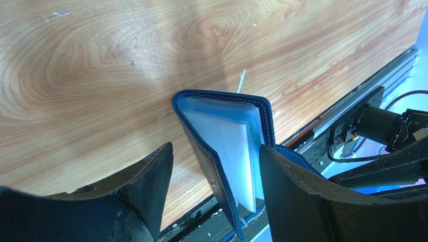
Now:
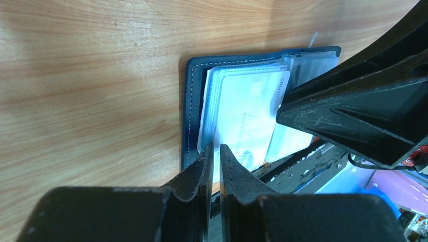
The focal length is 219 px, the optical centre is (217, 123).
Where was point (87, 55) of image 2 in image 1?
[42, 148]
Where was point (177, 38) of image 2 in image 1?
[109, 117]
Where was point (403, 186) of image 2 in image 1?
hidden
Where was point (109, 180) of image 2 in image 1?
hidden
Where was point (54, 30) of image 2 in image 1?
[14, 141]
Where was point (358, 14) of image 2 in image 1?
[287, 41]
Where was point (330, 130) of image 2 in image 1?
moved
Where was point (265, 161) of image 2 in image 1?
hidden
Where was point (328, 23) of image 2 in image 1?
[255, 59]
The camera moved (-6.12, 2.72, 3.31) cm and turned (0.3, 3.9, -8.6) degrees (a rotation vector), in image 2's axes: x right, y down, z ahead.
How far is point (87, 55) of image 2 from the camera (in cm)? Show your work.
Match in image 1: (42, 148)
Lens distortion: small
Corrected for the turn = (42, 148) rotated by (-0.3, -3.9, 8.6) degrees = (14, 121)
Shift in x = 14 - 87 = -73 px
Pixels from centre = 14 - 217 = -203 px
Depth = (focal length * move right - pixels from centre * move ahead) / shift = (219 * (-6.12) - (-203) * 3.31) / (-73) = (-1340.28 - (-671.93)) / (-73) = -668.35 / (-73) = 9.2 cm
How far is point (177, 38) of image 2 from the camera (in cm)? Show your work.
Match in image 1: (109, 117)
Lens distortion: small
Corrected for the turn = (109, 117) rotated by (-0.3, -3.9, 8.6) degrees = (92, 100)
Shift in x = 92 - 177 = -85 px
Pixels from centre = 92 - 217 = -125 px
Depth = (focal length * move right - pixels from centre * move ahead) / shift = (219 * (-6.12) - (-125) * 3.31) / (-85) = (-1340.28 - (-413.75)) / (-85) = -926.53 / (-85) = 10.9 cm
